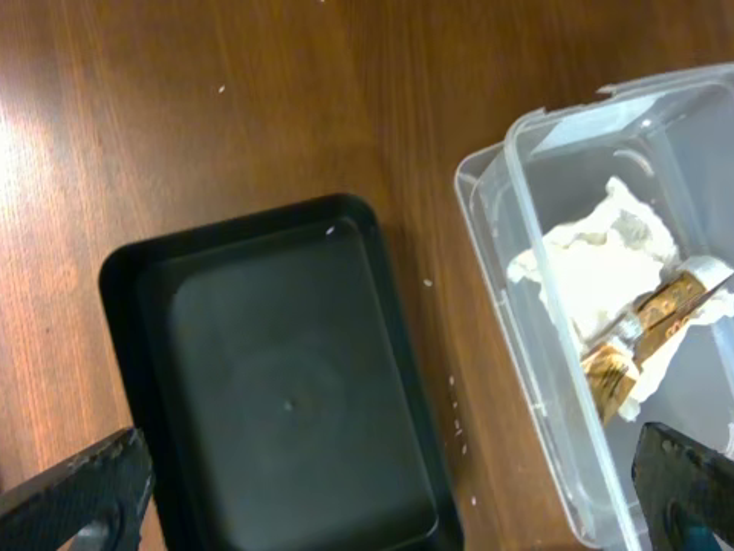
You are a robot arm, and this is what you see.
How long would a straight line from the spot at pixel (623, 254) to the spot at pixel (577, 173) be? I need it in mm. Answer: About 83 millimeters, straight-line.
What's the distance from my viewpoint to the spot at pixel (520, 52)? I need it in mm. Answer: I'd say 412 millimeters.
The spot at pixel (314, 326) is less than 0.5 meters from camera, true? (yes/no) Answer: Yes.
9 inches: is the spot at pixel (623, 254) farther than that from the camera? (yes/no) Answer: Yes.
